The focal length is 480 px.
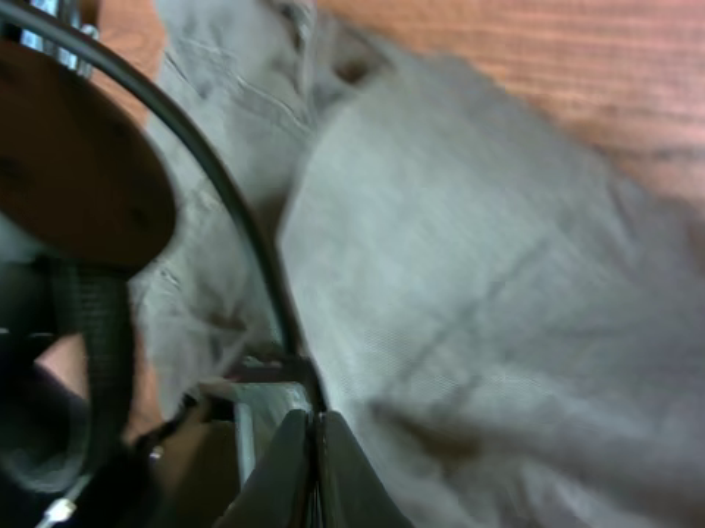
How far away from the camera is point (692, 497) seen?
0.129 m

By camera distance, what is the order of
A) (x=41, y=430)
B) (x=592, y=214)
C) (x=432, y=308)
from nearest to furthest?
(x=41, y=430) < (x=592, y=214) < (x=432, y=308)

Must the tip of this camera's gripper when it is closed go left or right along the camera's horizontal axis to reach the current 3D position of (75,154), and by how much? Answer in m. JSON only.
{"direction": "left", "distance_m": 0.047}

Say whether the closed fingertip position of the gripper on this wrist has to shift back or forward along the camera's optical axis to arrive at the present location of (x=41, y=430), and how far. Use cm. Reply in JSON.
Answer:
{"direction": "forward", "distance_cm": 2.7}

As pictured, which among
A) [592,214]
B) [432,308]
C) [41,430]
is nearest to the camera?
[41,430]

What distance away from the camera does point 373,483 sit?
64mm

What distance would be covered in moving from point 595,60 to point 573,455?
119 mm

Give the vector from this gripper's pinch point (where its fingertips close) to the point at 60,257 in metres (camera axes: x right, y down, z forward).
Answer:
(-0.042, -0.036, -0.017)

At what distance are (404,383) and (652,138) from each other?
11.4 centimetres

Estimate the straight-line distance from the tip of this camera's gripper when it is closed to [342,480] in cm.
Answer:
3.2

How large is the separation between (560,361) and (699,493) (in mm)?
44

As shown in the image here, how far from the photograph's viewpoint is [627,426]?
0.456ft

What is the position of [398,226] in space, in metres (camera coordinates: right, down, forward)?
(0.018, -0.015, 0.192)

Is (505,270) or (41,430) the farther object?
(505,270)

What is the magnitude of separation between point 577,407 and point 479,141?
9.3 cm

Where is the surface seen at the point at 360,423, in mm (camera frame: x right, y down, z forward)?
(3, 66, 199)

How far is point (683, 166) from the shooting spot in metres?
0.132

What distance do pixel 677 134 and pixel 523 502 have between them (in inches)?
4.65

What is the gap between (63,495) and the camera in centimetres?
12.2

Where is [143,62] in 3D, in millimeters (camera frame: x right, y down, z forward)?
(-189, -182, 413)

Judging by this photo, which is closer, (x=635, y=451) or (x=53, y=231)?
(x=53, y=231)

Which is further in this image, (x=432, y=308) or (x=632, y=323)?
(x=432, y=308)

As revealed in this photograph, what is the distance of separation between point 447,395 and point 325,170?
0.109m

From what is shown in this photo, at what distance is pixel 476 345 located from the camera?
16.9 cm

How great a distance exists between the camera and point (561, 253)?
5.91 inches

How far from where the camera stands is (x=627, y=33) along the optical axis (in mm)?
143

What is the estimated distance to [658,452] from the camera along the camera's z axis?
13.4cm
